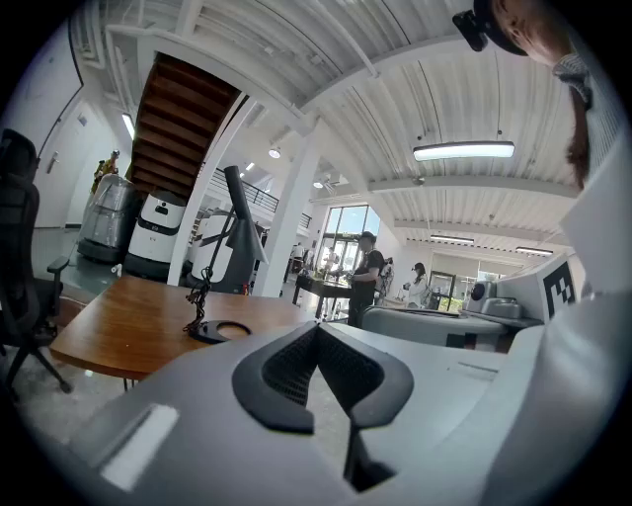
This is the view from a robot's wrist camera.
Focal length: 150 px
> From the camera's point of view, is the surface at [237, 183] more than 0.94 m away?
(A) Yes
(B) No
(B) No
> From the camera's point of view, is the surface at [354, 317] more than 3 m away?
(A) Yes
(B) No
(B) No
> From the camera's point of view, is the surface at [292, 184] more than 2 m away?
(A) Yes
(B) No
(B) No
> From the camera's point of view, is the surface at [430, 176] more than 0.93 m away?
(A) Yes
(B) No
(A) Yes
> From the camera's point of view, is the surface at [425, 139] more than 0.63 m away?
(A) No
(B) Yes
(B) Yes
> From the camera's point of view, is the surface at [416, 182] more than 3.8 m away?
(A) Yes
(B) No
(B) No
